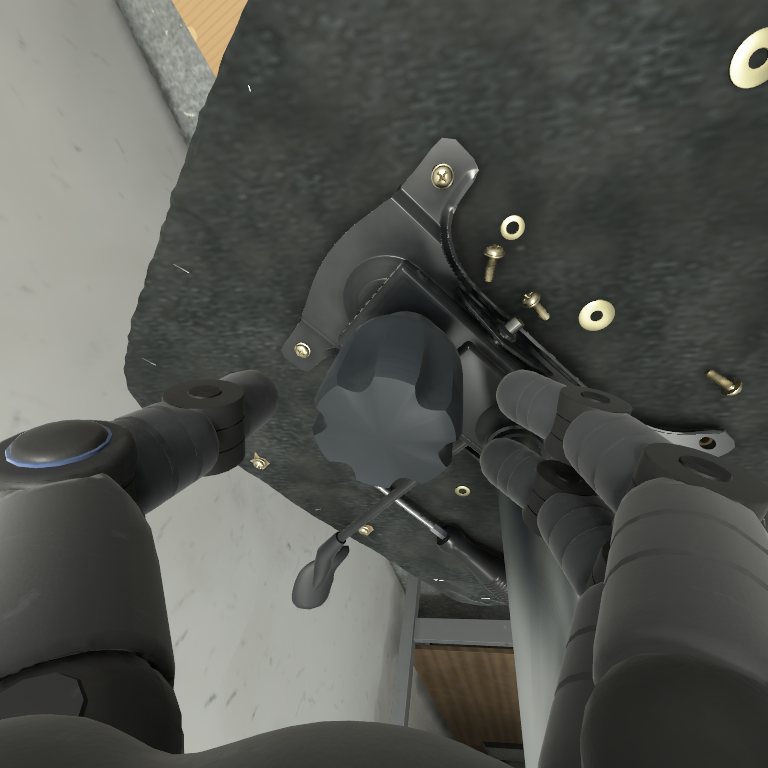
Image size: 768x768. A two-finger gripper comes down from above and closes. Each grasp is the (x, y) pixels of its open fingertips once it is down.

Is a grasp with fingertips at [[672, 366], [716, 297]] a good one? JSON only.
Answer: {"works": false, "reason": "misses"}

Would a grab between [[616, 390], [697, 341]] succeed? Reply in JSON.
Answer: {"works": false, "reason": "misses"}

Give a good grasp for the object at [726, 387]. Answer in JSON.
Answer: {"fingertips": [[691, 361], [747, 391]]}

